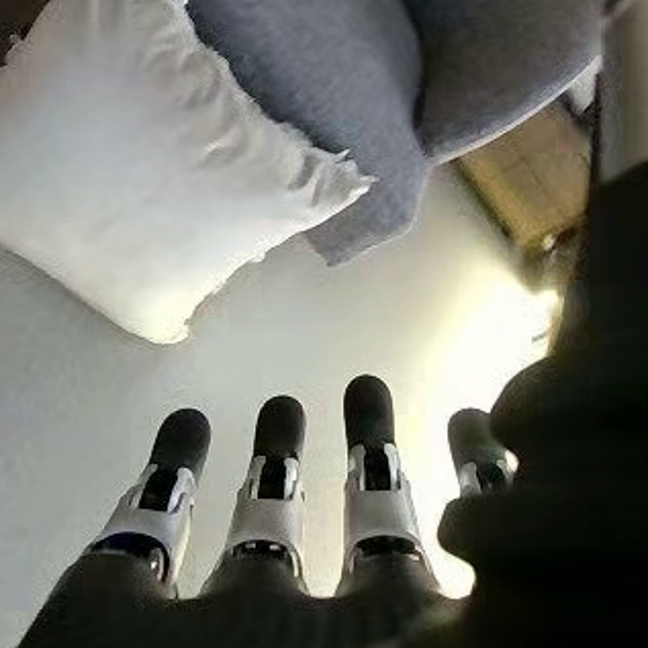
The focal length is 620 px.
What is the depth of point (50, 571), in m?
0.674
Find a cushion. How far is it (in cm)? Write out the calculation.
Location: (115, 158)
Endpoints: (19, 43), (224, 281)
Apparent size = sqrt((224 - 19)^2 + (281 - 43)^2) = 314 px
True size ≈ 33.7 cm
Depth = focal length * true size / apparent size = 620 * 33.7 / 314 = 66.5 cm
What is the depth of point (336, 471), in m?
1.065
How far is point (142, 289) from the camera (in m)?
0.734
